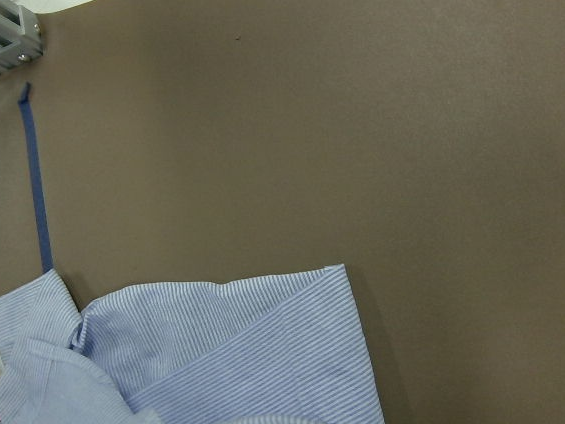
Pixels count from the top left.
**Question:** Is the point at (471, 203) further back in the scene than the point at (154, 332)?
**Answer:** no

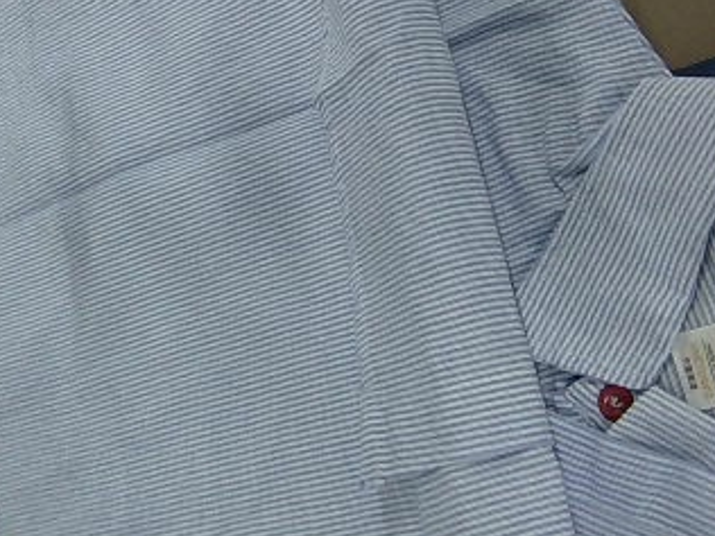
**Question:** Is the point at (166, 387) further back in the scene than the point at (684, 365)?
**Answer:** yes

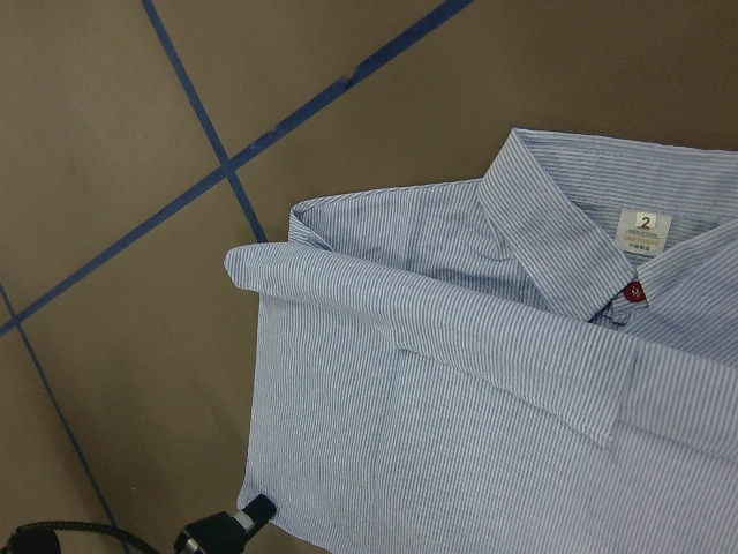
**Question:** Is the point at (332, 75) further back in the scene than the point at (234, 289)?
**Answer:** no

